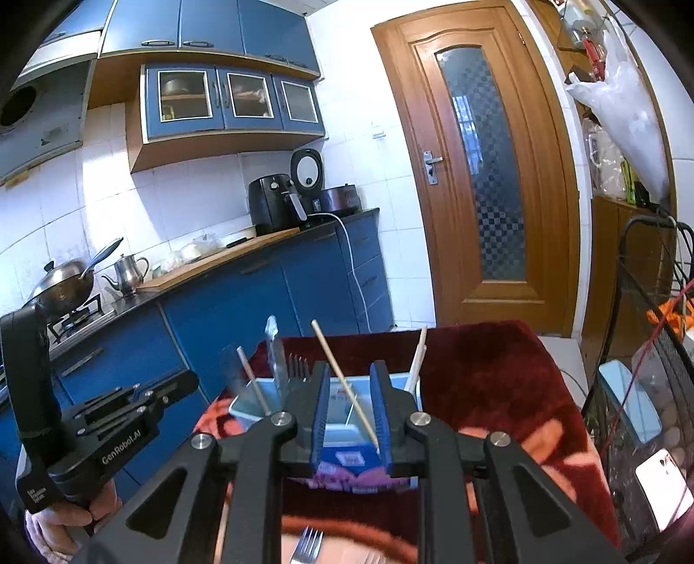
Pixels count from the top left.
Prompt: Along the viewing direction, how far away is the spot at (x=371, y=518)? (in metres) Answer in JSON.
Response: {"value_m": 0.196}

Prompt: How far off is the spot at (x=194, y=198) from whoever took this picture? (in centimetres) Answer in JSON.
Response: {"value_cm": 109.0}

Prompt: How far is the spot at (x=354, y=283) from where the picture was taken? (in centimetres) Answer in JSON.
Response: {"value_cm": 134.7}

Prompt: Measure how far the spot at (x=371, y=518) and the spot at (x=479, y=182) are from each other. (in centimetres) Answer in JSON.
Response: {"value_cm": 135.8}

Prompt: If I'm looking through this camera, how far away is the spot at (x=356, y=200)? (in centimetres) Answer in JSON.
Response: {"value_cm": 142.1}

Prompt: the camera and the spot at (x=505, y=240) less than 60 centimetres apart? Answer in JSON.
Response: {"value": false}

